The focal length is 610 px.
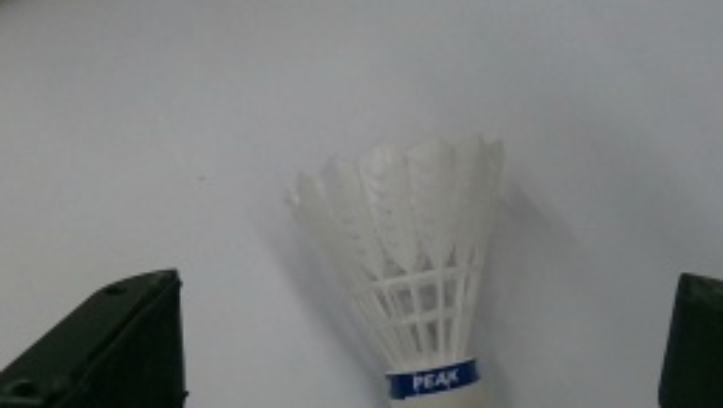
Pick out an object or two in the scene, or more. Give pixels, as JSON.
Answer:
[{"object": "white shuttlecock", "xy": [420, 288]}]

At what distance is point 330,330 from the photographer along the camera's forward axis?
190mm

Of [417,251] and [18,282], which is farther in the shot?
[18,282]

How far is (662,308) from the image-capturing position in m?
0.185

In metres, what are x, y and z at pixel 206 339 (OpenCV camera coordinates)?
(-0.049, 0.043, 0.193)

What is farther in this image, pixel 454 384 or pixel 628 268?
pixel 628 268

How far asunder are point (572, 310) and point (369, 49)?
0.122 metres

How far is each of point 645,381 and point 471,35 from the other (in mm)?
137

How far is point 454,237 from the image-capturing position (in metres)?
0.159

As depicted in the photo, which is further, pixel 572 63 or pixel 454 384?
pixel 572 63

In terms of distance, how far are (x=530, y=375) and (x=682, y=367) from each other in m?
0.093

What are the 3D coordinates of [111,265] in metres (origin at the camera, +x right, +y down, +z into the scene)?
(-0.085, 0.021, 0.207)

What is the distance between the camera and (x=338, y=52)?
0.239 m

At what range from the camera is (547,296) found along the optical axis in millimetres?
189

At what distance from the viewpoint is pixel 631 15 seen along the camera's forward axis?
23.4cm

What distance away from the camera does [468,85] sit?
227 mm

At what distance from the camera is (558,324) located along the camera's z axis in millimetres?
185

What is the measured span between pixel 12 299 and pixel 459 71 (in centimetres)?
17.6
